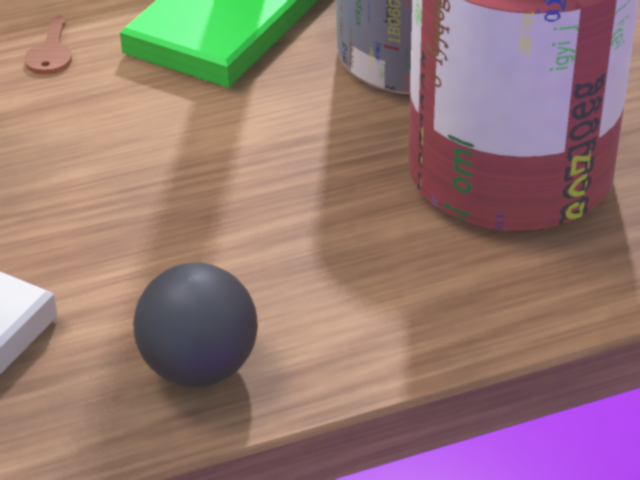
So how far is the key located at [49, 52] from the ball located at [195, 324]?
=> 226 millimetres
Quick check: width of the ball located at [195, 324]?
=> 42 millimetres
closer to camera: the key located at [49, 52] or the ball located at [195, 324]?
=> the ball
